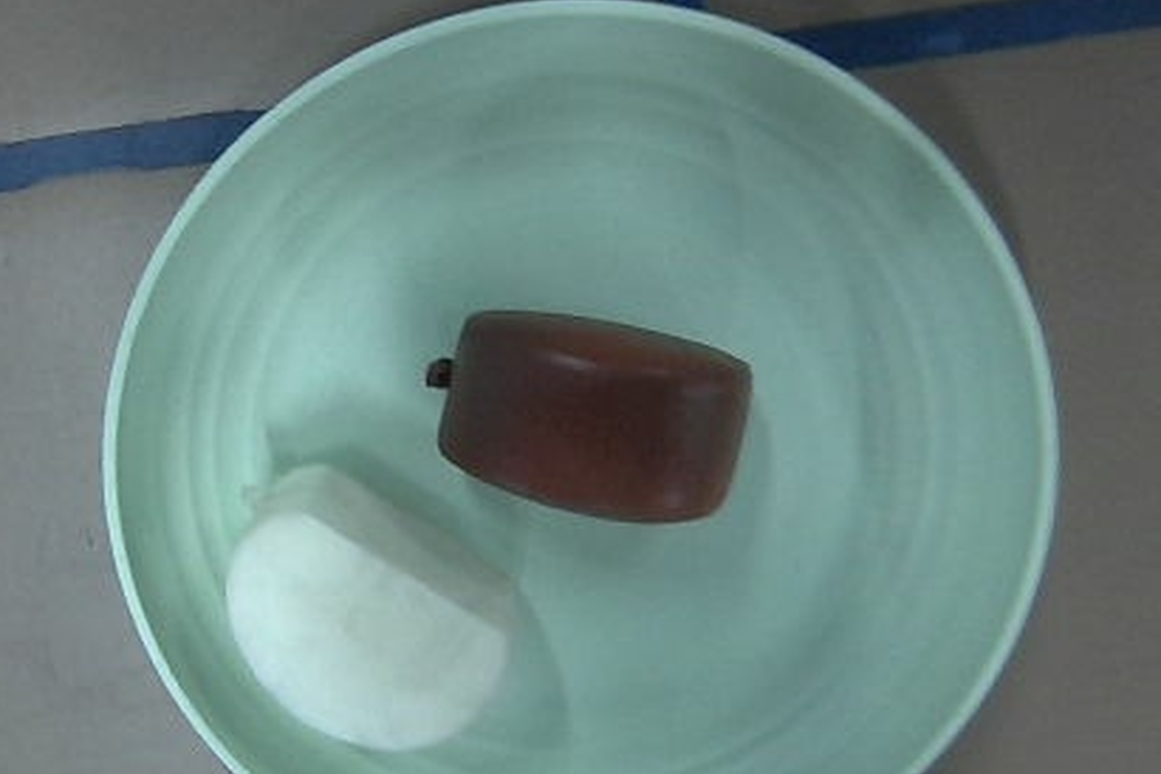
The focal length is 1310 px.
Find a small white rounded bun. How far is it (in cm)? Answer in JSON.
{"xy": [371, 622], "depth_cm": 26.8}
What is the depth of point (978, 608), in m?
0.279
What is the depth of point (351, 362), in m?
0.271
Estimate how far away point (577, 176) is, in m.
0.259
